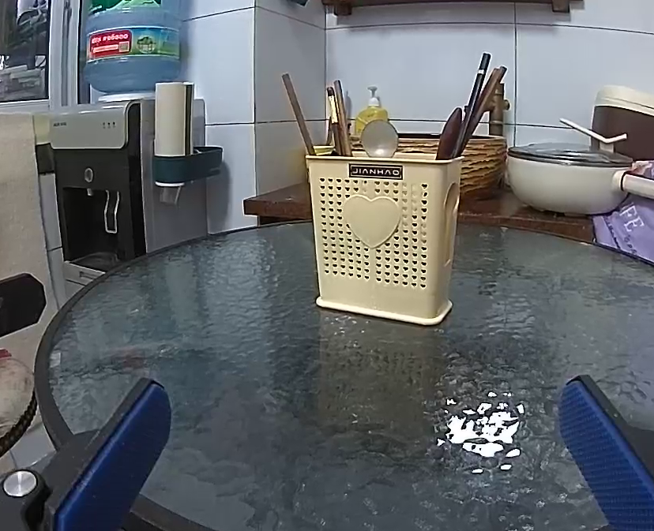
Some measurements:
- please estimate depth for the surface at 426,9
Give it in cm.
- 128.7 centimeters
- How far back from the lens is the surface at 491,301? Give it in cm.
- 51.0 centimeters
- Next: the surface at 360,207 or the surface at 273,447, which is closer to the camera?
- the surface at 273,447
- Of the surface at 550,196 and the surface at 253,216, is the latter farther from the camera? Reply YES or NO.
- YES
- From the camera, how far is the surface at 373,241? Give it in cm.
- 46.0 centimeters
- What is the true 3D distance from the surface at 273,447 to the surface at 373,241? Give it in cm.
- 23.0 centimeters
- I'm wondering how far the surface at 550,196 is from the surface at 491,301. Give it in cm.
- 50.0 centimeters
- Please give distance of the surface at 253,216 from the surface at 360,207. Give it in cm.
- 83.0 centimeters
